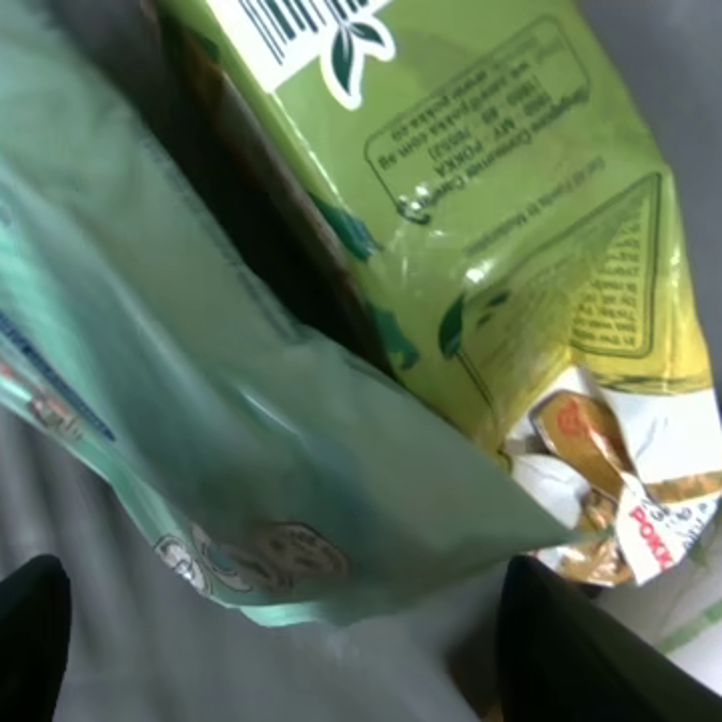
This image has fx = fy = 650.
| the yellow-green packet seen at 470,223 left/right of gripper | right |
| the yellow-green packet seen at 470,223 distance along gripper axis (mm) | 7 |
